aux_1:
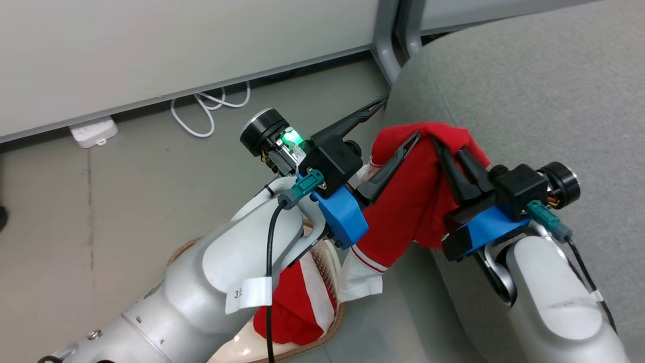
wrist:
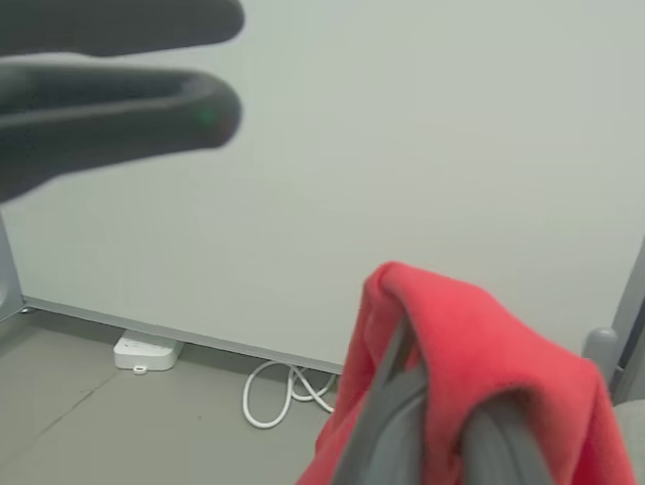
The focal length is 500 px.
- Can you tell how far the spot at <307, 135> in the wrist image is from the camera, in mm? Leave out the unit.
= 674
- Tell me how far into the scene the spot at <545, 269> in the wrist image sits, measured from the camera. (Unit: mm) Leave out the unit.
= 625
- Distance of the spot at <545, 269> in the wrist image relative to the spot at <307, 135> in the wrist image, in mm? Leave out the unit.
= 358
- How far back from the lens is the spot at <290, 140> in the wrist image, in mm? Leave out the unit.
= 685
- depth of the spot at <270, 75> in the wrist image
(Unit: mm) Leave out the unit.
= 661
